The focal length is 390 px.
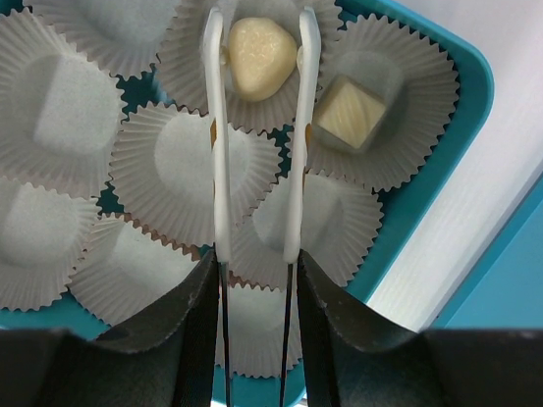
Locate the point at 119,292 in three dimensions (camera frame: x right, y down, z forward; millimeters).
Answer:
(-80, 47, 198)

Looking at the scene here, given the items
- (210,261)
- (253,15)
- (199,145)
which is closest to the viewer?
(210,261)

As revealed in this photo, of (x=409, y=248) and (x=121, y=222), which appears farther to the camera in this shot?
(x=409, y=248)

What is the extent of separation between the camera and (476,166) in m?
0.201

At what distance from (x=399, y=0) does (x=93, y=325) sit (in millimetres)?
213

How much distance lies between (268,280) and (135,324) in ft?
0.362

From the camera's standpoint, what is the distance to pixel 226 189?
0.136 m

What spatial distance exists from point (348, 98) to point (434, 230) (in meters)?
0.094

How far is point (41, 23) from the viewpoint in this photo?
0.151 meters

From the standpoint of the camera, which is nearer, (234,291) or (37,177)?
(37,177)

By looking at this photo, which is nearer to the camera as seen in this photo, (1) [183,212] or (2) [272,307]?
(1) [183,212]

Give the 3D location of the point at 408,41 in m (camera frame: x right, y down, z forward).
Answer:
(0.056, -0.065, 0.156)

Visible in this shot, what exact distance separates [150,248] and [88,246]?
0.038 metres

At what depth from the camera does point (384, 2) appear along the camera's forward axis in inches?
4.88

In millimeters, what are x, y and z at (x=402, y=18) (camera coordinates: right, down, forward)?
(46, -65, 134)

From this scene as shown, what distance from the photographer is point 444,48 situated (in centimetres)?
14.8

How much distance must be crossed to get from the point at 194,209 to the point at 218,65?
71mm

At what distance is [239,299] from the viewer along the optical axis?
20.8 centimetres

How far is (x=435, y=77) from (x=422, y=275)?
114 mm

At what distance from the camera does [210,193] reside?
18.6 centimetres

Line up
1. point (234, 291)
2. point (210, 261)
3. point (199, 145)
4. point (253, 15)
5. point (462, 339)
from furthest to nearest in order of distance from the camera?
point (234, 291) → point (199, 145) → point (253, 15) → point (210, 261) → point (462, 339)

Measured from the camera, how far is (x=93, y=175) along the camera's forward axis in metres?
0.182

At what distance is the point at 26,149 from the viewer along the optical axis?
0.576 ft
